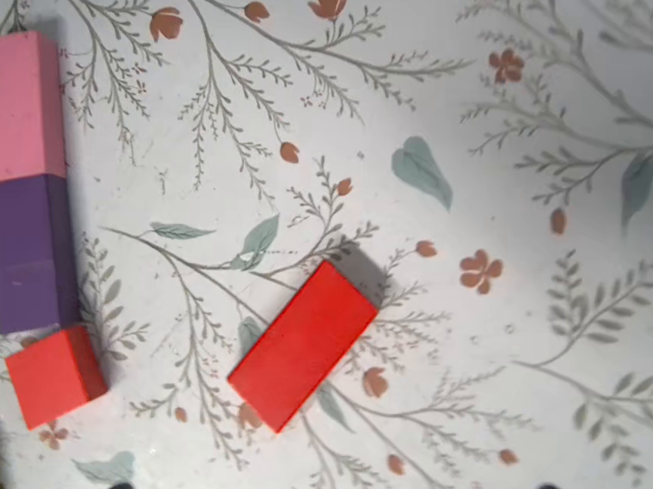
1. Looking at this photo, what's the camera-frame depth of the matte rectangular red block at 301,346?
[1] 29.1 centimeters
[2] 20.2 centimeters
2
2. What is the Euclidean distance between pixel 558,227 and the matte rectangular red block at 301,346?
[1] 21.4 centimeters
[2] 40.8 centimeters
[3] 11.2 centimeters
3
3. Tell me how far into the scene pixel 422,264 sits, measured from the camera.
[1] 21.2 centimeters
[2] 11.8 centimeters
1
